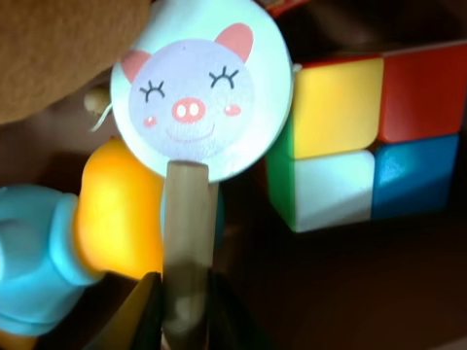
- Which way should you move, and how far in each direction, so you point directly at the multicoloured puzzle cube at (358, 163)? Tell me briefly.
- Roughly 55 millimetres to the right and 32 millimetres up.
- How far ahead of the fingertips, along the gripper's axis, is the multicoloured puzzle cube at (358, 163)? Tell me briefly.
- Roughly 20 millimetres.
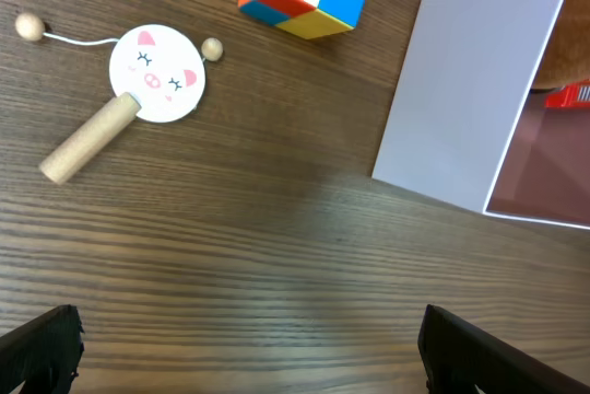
- Which way should you move, and how far in each direction, so you point directly at the multicoloured puzzle cube at (313, 18)? Tell me briefly.
- Roughly 32 millimetres to the right and 75 millimetres up.
- How far ahead of the fingertips, along the gripper's axis, is the multicoloured puzzle cube at (313, 18)? Tell me briefly.
- Roughly 135 millimetres.
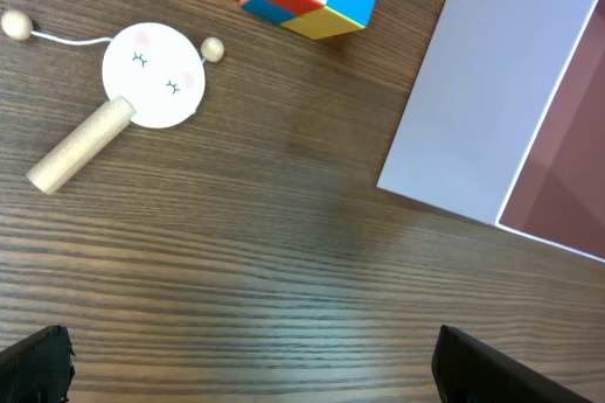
- Which way should you move, and how far in each direction, so you point directly at the multicoloured puzzle cube at (319, 18)? Tell me briefly.
- Roughly 32 millimetres to the right and 76 millimetres up.
- How far ahead of the fingertips, along the gripper's axis, is the multicoloured puzzle cube at (319, 18)? Tell me briefly.
- Roughly 137 millimetres.
